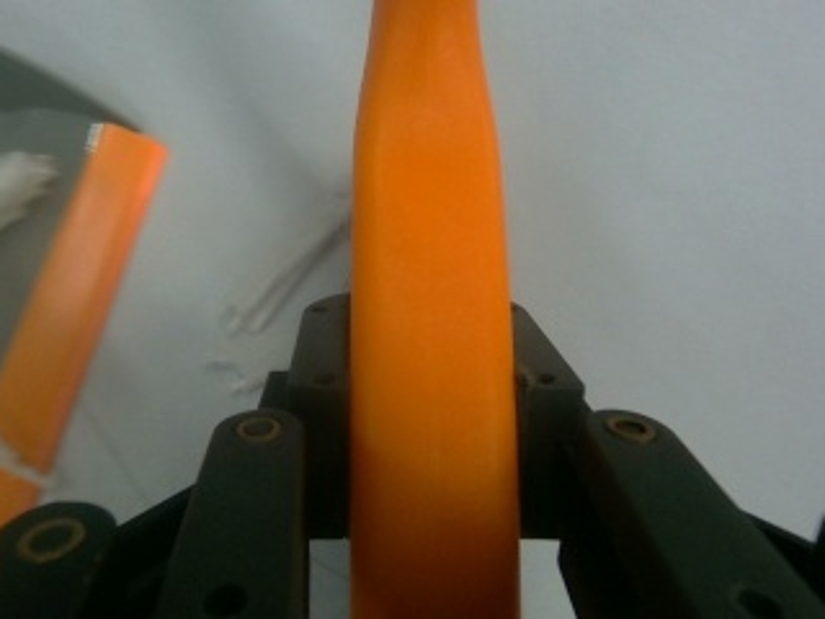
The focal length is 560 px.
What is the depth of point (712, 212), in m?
0.159
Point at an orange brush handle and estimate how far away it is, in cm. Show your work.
Pixel: (434, 522)
Edges: (351, 309), (509, 309)
Apparent size = 509 - 351 = 158 px
Real size ~ 2.2 cm
Depth = focal length * real size / apparent size = 560 * 2.2 / 158 = 7.8 cm
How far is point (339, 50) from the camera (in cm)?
16.1
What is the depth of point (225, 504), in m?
0.059
